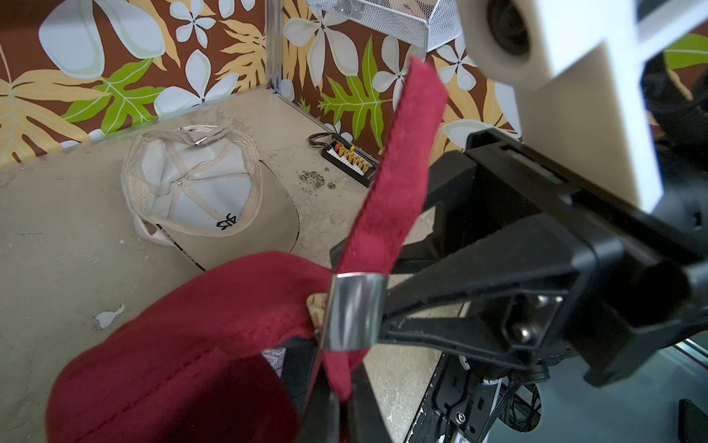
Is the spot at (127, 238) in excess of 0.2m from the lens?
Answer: yep
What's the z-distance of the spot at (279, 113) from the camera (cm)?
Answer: I'd say 68cm.
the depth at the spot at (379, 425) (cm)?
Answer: The spot at (379, 425) sits about 6cm away.
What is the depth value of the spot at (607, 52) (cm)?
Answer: Its depth is about 7cm.
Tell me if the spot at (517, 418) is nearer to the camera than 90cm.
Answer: yep
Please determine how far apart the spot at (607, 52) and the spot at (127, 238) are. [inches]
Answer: Best guess: 21in.
